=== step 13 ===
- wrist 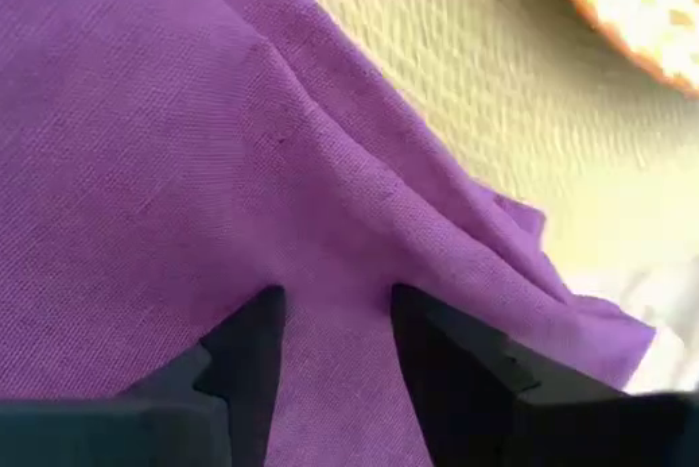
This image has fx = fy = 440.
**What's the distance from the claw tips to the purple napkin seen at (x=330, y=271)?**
0.9cm.

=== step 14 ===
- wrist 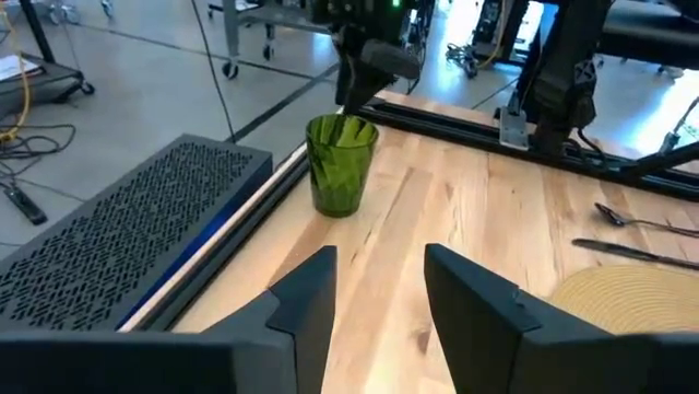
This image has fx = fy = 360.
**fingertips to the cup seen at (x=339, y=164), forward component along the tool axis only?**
32.4cm.

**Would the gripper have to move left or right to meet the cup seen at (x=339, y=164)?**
Left.

